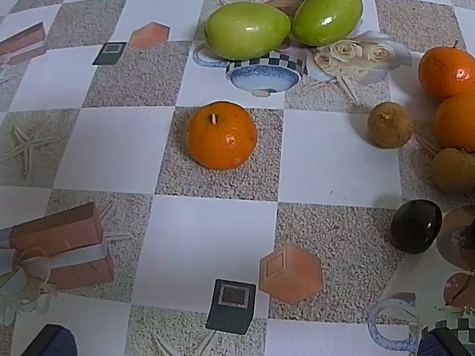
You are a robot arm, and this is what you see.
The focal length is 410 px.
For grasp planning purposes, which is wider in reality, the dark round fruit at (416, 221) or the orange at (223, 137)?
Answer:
the orange
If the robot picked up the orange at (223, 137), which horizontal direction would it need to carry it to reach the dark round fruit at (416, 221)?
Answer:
right
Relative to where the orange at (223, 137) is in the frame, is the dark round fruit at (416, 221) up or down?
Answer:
down
